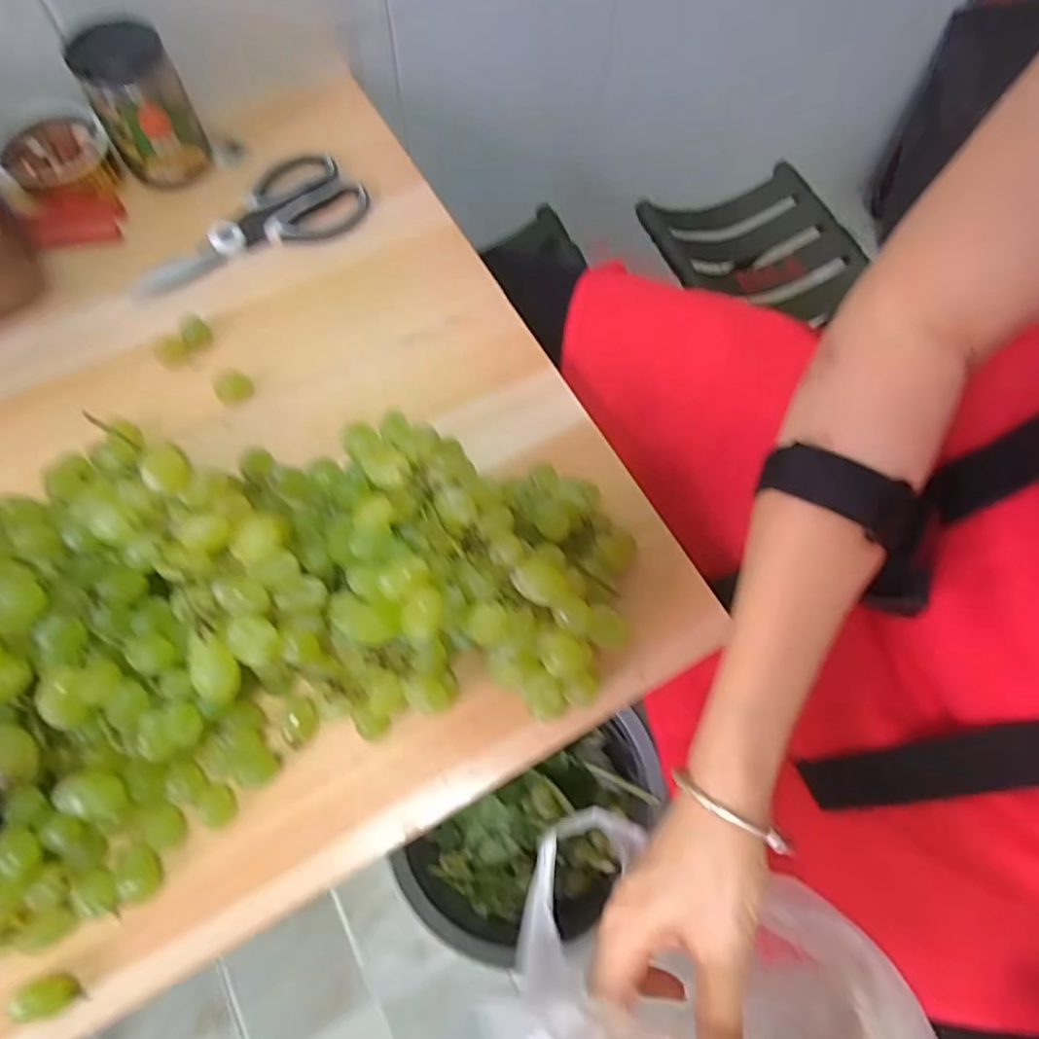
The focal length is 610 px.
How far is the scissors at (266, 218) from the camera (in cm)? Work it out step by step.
Edges: (137, 286), (370, 206)
Physical size across the view ≈ 19.5 cm
Apparent size = √((370 - 137)² + (286 - 206)²) = 246 px
Depth = focal length × physical size / apparent size = 610 × 19.5 / 246 = 48.4 cm
